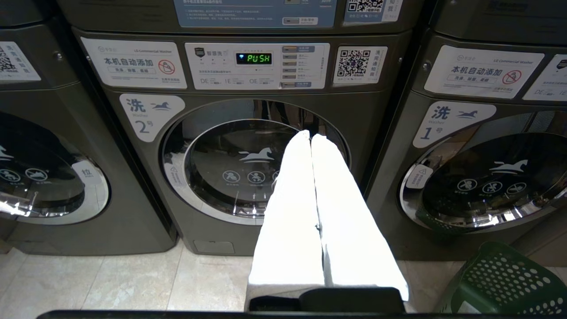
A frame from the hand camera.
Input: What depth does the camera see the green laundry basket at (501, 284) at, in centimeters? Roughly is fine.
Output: roughly 107 cm
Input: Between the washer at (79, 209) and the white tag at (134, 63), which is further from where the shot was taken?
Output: the washer
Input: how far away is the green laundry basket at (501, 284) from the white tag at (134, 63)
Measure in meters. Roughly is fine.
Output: roughly 1.38 m
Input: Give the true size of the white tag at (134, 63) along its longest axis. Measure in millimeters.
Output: roughly 181 mm
